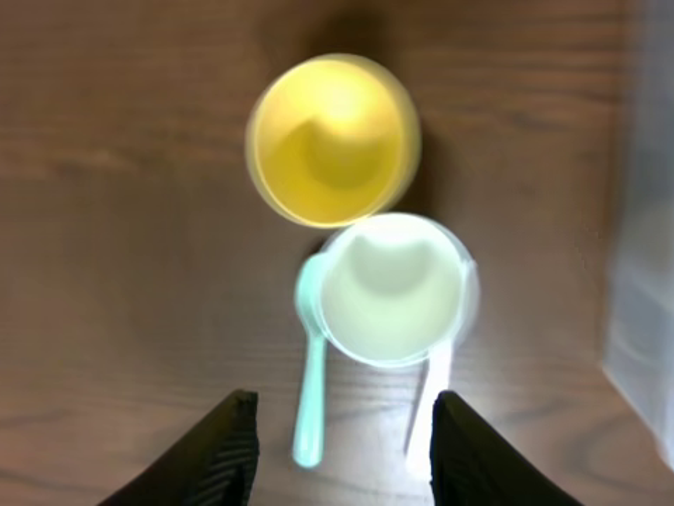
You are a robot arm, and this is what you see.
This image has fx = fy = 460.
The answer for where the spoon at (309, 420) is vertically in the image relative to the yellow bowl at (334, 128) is down.
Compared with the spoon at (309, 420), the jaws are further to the right in the image.
